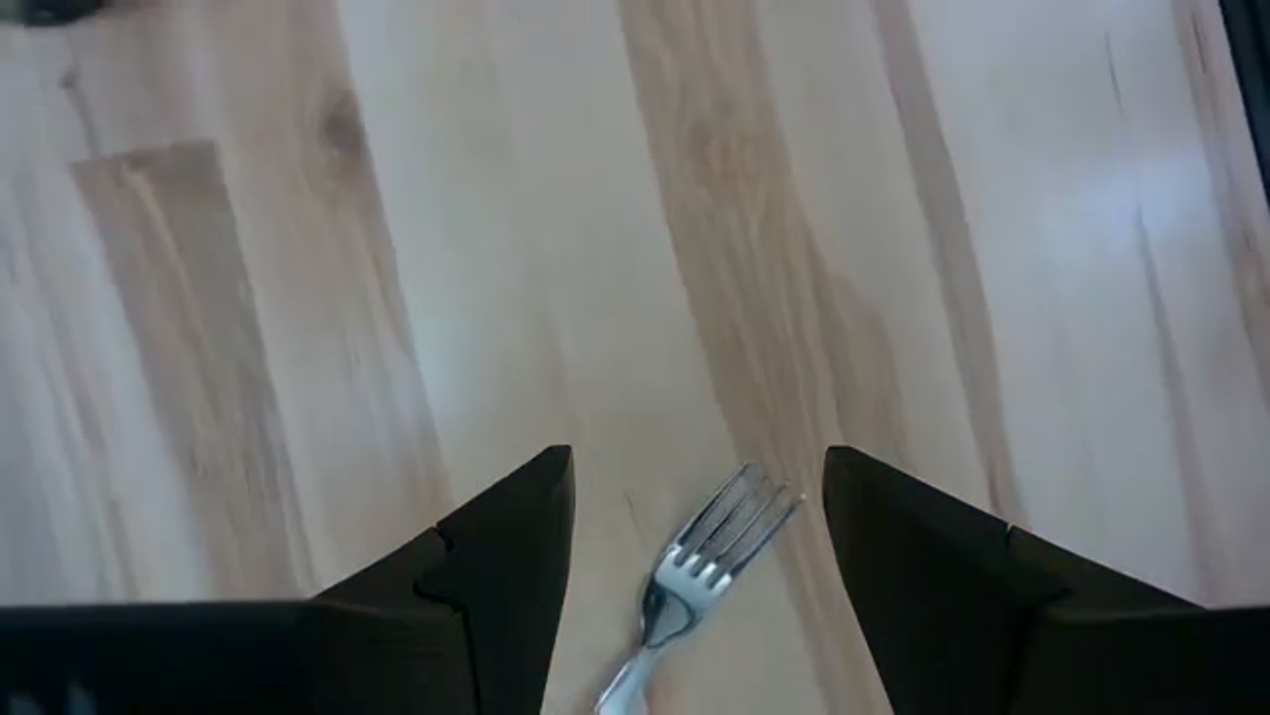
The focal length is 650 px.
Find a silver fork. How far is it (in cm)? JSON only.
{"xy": [729, 529], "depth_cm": 21.1}
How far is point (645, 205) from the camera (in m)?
0.21
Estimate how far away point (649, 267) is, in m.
0.21
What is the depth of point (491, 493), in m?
0.09
